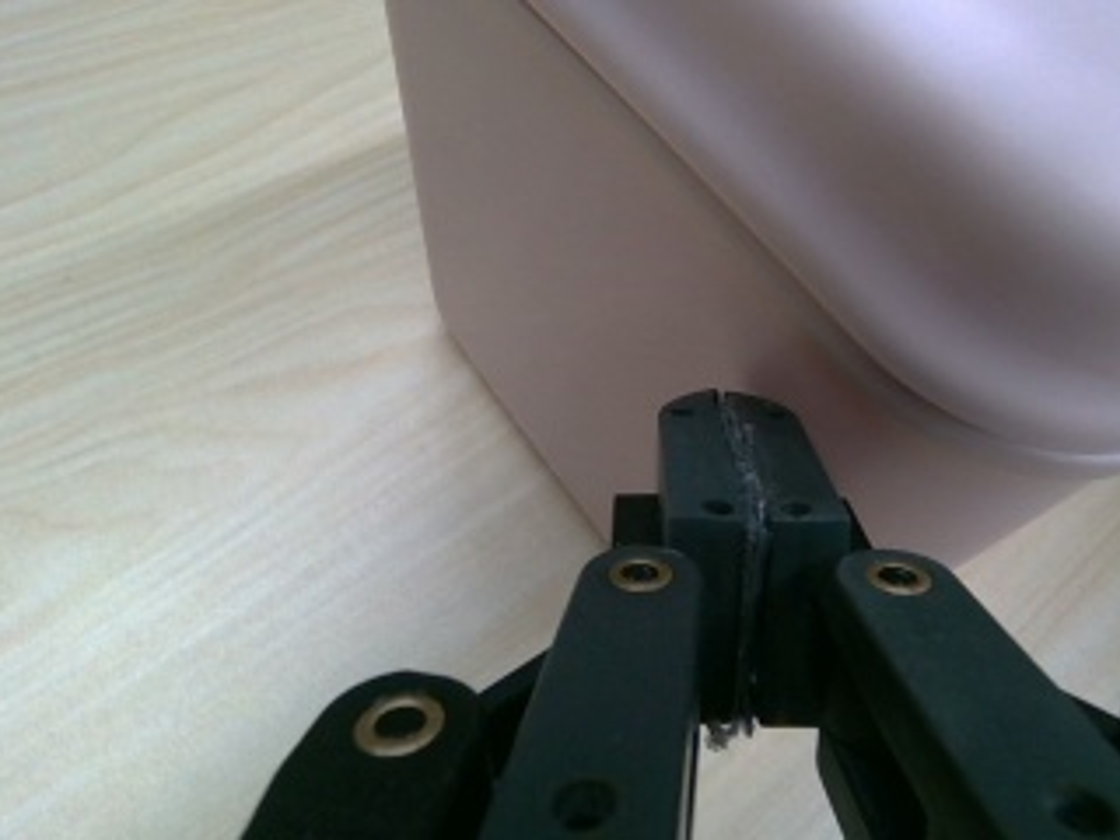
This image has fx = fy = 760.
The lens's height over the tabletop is 0.186 m.
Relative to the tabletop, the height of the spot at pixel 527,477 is 0.000 m.
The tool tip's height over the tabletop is 0.088 m.
